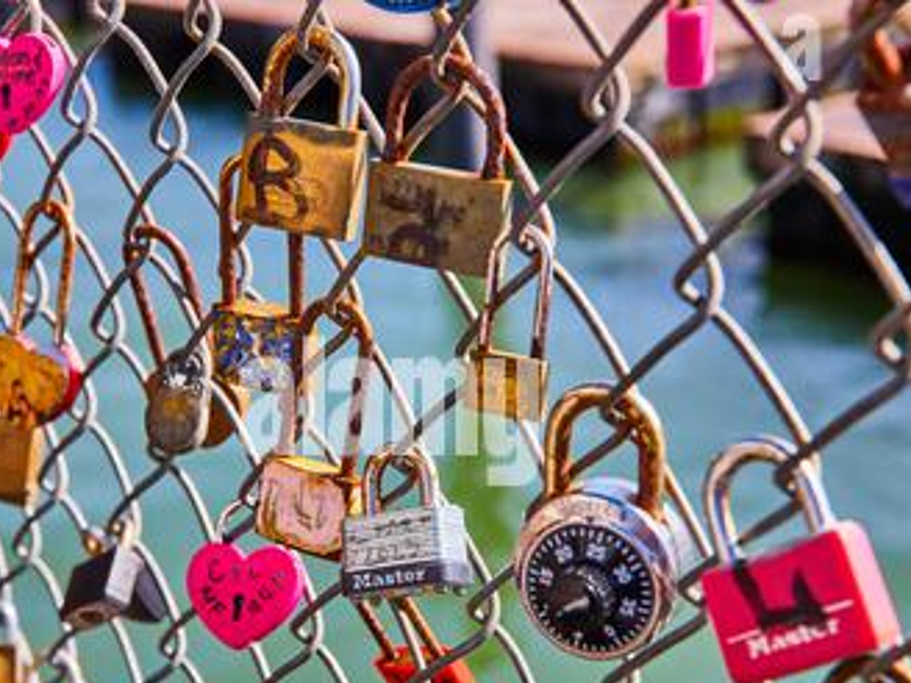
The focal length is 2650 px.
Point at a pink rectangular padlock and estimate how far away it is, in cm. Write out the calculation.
Location: (792, 584)
Endpoints: (731, 448), (829, 662)
Size in pixels = sqrt((829 - 731)**2 + (662 - 448)**2) = 235 px
Physical size ~ 6.3 cm
Depth = focal length * physical size / size in pixels = 2650 * 6.3 / 235 = 71.0 cm
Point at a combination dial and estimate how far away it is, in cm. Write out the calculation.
Location: (590, 589)
Endpoints: (540, 542), (645, 639)
Size in pixels = sqrt((645 - 540)**2 + (639 - 542)**2) = 143 px
Physical size ~ 4.2 cm
Depth = focal length * physical size / size in pixels = 2650 * 4.2 / 143 = 77.8 cm
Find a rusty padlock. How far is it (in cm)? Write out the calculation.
Location: (304, 478)
Endpoints: (298, 548), (343, 304)
Size in pixels = sqrt((343 - 298)**2 + (548 - 304)**2) = 248 px
Physical size ~ 8.0 cm
Depth = focal length * physical size / size in pixels = 2650 * 8.0 / 248 = 85.5 cm
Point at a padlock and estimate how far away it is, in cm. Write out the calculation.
Location: (601, 540)
Endpoints: (595, 659), (606, 387)
Size in pixels = sqrt((606 - 595)**2 + (659 - 387)**2) = 272 px
Physical size ~ 7.9 cm
Depth = focal length * physical size / size in pixels = 2650 * 7.9 / 272 = 77.0 cm
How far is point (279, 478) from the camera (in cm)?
85.3
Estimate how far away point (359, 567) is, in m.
0.820
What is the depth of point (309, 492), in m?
0.846
